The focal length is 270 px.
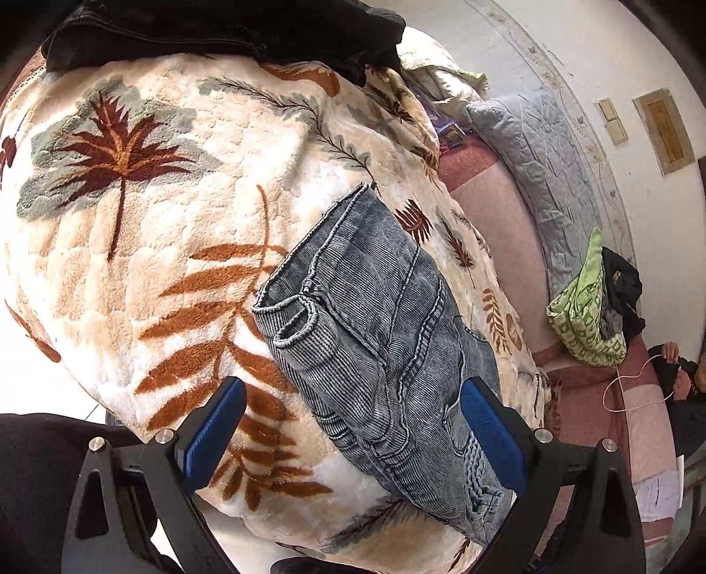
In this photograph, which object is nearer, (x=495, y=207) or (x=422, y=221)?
(x=422, y=221)

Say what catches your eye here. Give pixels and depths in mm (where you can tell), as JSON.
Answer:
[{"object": "pants", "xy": [379, 335], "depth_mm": 161}, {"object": "green bag", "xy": [587, 309]}, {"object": "grey quilted pillow", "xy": [547, 176], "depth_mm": 514}, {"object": "pink sheet", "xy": [493, 207], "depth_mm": 619}, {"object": "dark garment", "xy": [230, 31]}, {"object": "cream leaf-patterned blanket", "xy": [167, 230], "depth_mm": 114}]

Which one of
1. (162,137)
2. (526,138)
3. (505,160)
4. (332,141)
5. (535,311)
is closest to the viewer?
(162,137)

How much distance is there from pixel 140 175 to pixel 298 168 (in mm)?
126

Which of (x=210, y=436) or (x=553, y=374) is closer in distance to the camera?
(x=210, y=436)

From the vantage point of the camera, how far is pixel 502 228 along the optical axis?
25.11 inches

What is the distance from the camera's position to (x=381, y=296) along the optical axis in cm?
17.5

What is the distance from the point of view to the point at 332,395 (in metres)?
0.11

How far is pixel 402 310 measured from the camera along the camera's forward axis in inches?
7.57

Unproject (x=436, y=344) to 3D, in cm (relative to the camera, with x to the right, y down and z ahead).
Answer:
(6.5, 3.1, 19.9)

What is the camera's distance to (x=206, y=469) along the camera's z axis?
66mm

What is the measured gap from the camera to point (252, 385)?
5.00 inches

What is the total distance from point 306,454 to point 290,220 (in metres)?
0.15

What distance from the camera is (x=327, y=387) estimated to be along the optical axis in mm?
106

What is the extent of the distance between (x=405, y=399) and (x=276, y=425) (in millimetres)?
83

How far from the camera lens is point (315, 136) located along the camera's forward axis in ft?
0.78

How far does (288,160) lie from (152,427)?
0.20m

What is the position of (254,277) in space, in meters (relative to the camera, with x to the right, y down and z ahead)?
(-0.054, -0.014, 0.143)
